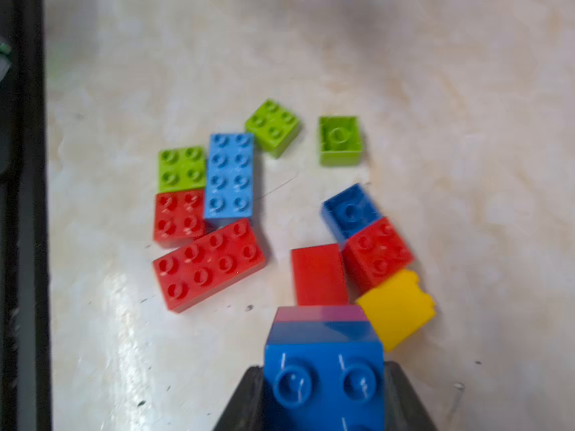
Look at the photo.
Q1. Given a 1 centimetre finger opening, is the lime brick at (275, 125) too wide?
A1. yes

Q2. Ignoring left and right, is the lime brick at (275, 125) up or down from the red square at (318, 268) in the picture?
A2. up

